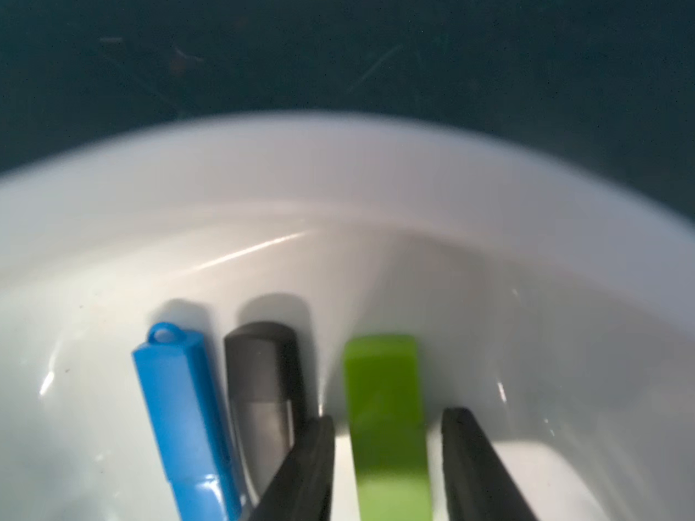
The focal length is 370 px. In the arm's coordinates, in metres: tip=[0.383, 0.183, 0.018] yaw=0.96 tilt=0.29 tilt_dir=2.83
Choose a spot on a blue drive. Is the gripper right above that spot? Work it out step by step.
Blue drive: pixel (172, 365)
Going straight down, the gripper lands at: (380, 448)
Offset right in the picture ≈ -0.049 m
Offset up in the picture ≈ 0.023 m
Picture right, in the arm's axes = (cos(yaw), sin(yaw)) = (cos(0.96), sin(0.96)) = (0.574, 0.819)
Picture up, in the arm's axes = (-sin(yaw), cos(yaw)) = (-0.819, 0.574)
Move = offset right * picture right + offset up * picture up = -0.049 * (0.574, 0.819) + 0.023 * (-0.819, 0.574) = (-0.047, -0.027) m
Goal = tip + move = (0.383, 0.183) + (-0.047, -0.027) = (0.336, 0.156) m
Distance to move = sqrt((-0.047)^2 + (-0.027)^2) = 0.054 m
Lined up (within 0.02 m)? 0.054 >= 0.02, so no
